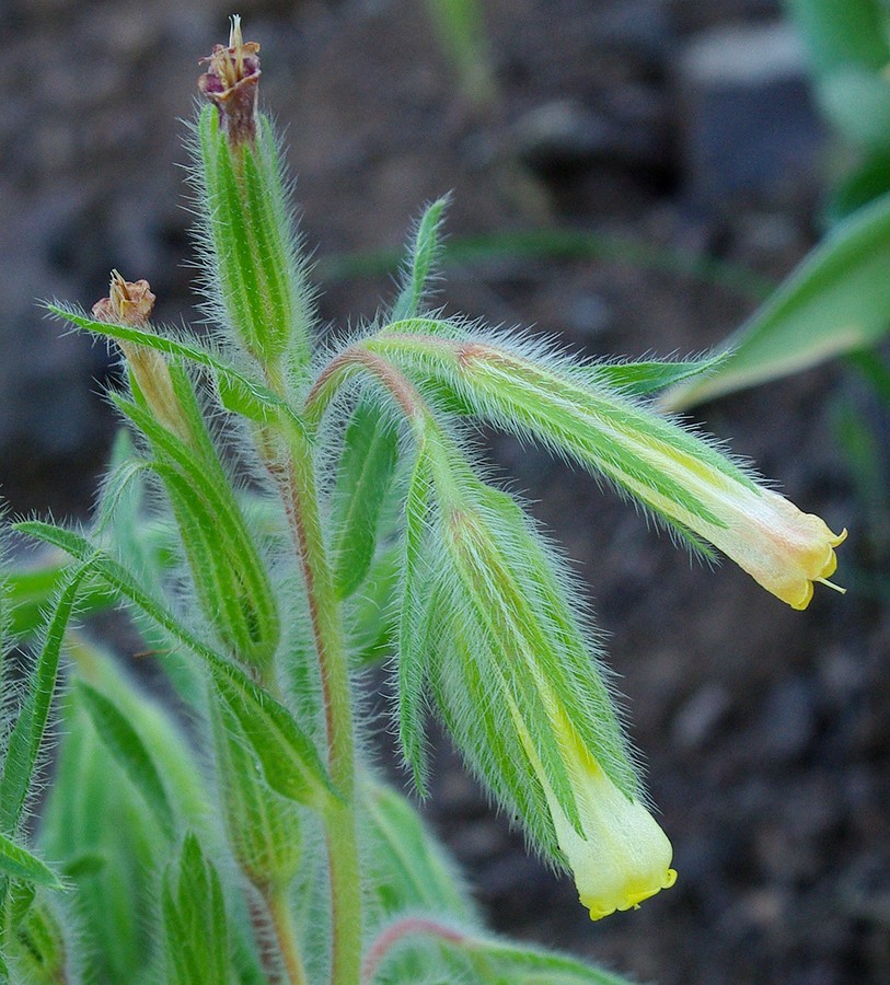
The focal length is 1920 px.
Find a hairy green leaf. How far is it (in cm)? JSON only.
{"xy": [414, 618], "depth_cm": 10.3}
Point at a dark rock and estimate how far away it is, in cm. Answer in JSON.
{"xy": [746, 114], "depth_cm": 26.0}
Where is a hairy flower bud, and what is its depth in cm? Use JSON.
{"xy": [535, 700], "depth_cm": 10.2}
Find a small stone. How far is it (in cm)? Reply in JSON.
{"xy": [788, 719], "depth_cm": 19.2}
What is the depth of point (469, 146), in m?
0.269
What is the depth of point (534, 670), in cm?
10.2
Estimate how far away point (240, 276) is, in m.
0.106
